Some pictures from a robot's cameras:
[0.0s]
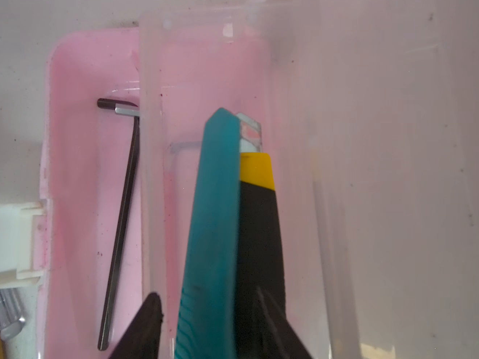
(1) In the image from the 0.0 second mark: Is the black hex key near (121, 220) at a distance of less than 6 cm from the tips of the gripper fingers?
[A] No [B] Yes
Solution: [A]
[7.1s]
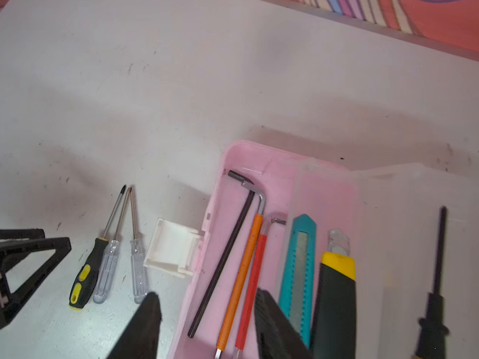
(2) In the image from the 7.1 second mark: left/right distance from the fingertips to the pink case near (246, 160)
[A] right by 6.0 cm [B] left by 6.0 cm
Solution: [A]
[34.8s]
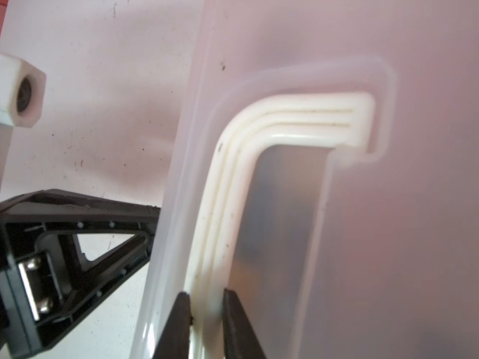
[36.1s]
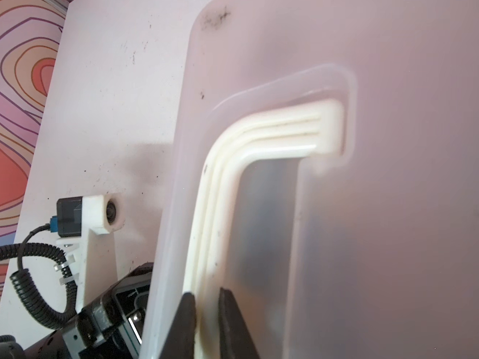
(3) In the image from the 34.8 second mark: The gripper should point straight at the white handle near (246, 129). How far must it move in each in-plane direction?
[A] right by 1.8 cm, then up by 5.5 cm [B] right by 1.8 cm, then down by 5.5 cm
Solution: [A]
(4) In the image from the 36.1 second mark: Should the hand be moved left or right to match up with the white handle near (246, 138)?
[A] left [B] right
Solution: [B]
